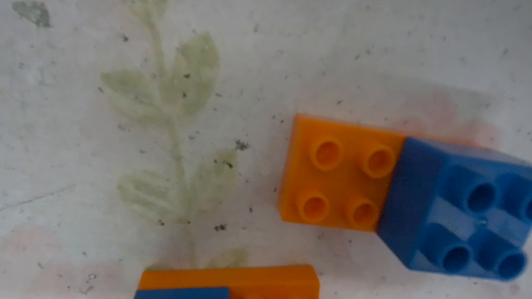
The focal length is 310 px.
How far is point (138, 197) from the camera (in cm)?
10.5
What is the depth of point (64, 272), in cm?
11.2
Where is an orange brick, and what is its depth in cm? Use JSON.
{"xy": [340, 157], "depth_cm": 9.0}
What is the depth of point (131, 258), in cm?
11.2
